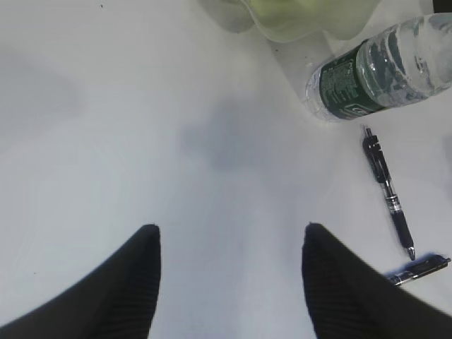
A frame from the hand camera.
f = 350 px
To keep the bottle at pixel (400, 67) in view, which half of the photo should you cover, the right or left?

left

Would the bottle at pixel (400, 67) lead if the bottle at pixel (400, 67) and the pen at pixel (372, 150) got reeled in toward the camera together?

yes

Would turning the camera left reduce the error in centring the pen at pixel (372, 150)?

no

Which side edge, right or left, would the bottle at pixel (400, 67) leave the frame through if it took the shortest horizontal path out?

right

If you set aside whichever of the pen at pixel (372, 150) and the bottle at pixel (400, 67) is farther from the camera, is the pen at pixel (372, 150) what remains?

no

In which direction, right or left, would the pen at pixel (372, 150) travel across the frame if it were taken away from the middle?

right

